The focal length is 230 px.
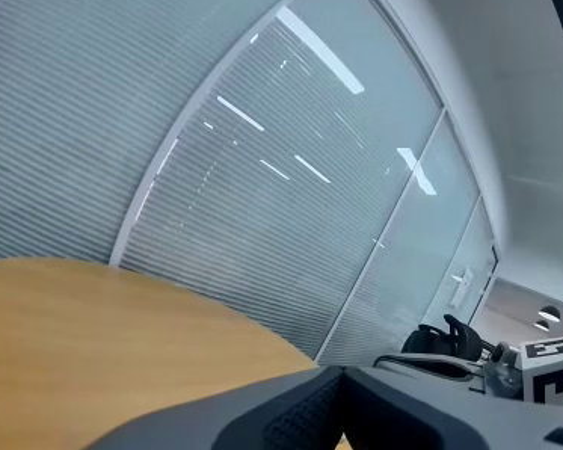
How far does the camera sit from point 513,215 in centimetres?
245.4

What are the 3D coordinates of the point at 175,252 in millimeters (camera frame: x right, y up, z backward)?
(-395, -95, -847)

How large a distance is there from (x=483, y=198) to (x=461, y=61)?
134.9 centimetres

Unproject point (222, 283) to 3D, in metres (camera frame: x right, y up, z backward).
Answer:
(-0.249, -0.234, -0.940)

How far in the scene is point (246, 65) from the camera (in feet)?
2.63

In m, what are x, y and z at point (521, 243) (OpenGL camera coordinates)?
(3.940, -0.172, -2.475)

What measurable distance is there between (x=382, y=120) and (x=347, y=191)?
1.434 feet

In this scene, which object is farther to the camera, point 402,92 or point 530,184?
point 530,184

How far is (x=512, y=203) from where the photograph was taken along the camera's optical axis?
232.9 centimetres

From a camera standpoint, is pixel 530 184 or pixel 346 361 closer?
pixel 346 361

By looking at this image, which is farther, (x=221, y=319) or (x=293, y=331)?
(x=293, y=331)

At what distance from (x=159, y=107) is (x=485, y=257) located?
3.55 m

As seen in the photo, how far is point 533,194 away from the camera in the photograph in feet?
6.32

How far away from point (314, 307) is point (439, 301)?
1591 millimetres

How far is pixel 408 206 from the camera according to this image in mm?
1295

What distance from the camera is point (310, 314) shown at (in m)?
1.15

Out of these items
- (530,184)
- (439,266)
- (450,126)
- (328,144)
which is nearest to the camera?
(328,144)

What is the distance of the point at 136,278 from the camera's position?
2.352 ft

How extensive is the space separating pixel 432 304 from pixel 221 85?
7.489 ft

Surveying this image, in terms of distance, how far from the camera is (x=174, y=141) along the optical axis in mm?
763

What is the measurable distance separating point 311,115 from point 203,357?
947 mm

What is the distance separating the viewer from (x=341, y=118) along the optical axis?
99.8cm

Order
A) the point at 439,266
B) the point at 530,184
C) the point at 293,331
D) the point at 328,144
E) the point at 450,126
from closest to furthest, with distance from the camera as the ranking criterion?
the point at 328,144
the point at 293,331
the point at 450,126
the point at 439,266
the point at 530,184
